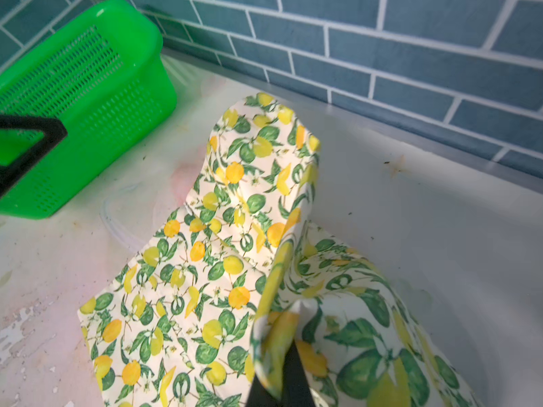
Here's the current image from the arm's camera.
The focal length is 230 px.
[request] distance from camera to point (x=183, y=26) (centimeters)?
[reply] about 44.6 centimeters
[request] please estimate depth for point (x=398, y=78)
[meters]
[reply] about 0.260 meters
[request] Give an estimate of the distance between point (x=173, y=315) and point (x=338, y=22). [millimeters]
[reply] about 353 millimeters
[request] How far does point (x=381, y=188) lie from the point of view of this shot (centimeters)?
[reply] about 26.4 centimeters
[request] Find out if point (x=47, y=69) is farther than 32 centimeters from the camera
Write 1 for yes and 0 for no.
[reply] 1
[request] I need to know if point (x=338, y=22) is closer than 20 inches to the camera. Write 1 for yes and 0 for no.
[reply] 1
